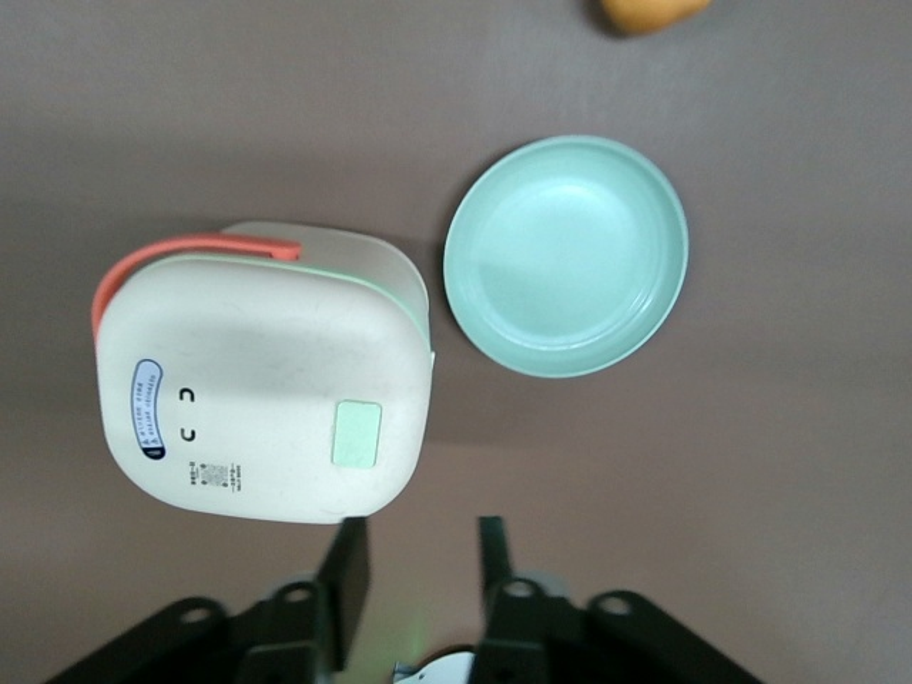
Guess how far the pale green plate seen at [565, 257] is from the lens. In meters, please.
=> 0.463 meters from the camera.
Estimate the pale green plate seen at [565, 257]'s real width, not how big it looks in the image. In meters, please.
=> That'd be about 0.198 meters.
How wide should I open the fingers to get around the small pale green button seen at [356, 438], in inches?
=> Close to 0.9 inches.
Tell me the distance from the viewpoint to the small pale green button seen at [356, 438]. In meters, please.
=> Looks like 0.314 meters.
